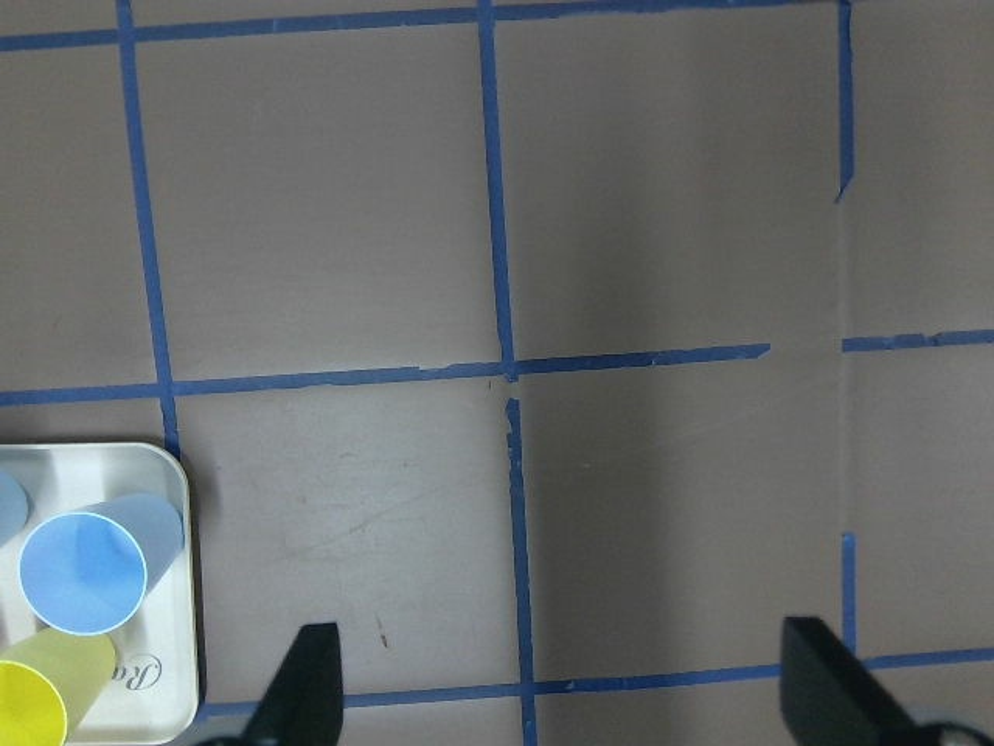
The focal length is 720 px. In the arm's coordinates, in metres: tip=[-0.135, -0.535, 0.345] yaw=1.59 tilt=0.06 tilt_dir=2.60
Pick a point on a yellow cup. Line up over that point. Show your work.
Yellow cup: at (56, 672)
Where the gripper would land: (506, 427)
Gap right in the picture: about -0.283 m
Gap up in the picture: about -0.138 m
Picture right, in the arm's axes = (cos(yaw), sin(yaw)) = (cos(1.59), sin(1.59)) = (-0.019, 1.000)
Picture up, in the arm's axes = (-sin(yaw), cos(yaw)) = (-1.000, -0.019)
Move = gap right * picture right + gap up * picture up = -0.283 * (-0.019, 1.000) + (-0.138) * (-1.000, -0.019) = (0.143, -0.280) m
Target = tip + move = (-0.135, -0.535) + (0.143, -0.280) = (0.008, -0.815) m
Length of the move = sqrt(0.143^2 + (-0.280)^2) = 0.314 m
Lined up before the move (within 0.02 m)? 0.314 >= 0.02, so no
